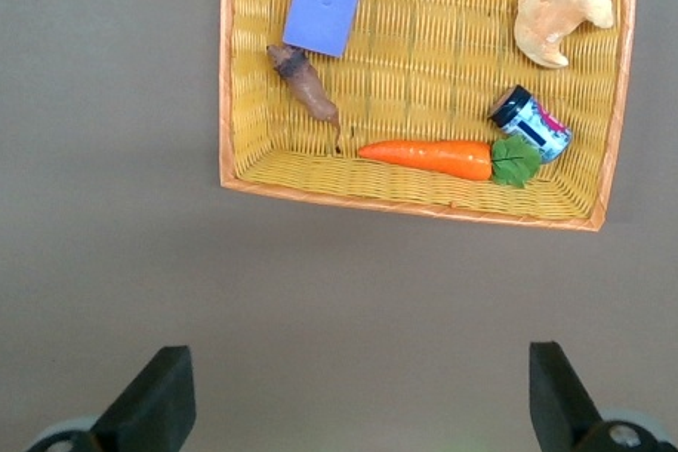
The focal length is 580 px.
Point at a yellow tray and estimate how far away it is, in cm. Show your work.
Location: (433, 55)
Edge pixels: (220, 42), (626, 87)
Span in pixels = √((626 - 220)² + (87 - 42)²) = 408 px
True span ≈ 39.6 cm
Depth = focal length · true span / span in pixels = 580 · 39.6 / 408 = 56.3 cm
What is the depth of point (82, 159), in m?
0.64
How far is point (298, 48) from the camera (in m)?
0.56
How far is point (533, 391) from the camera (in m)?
0.14
